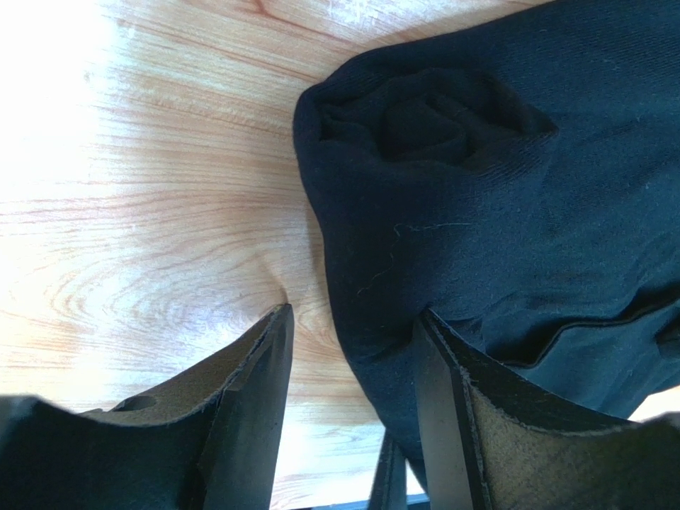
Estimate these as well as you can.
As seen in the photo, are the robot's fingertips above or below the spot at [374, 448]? above
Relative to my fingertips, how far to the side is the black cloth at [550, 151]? 0.052 m right
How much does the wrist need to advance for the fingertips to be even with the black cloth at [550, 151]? 0.018 m
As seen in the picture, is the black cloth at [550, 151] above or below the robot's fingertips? above
